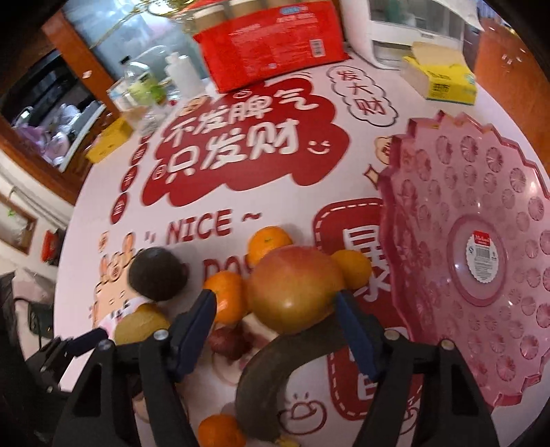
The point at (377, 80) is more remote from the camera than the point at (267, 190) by 0.04 metres.
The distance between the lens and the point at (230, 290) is 0.16 metres.
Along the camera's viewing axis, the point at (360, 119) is 0.24 metres out.
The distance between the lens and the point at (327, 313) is 0.12 metres.
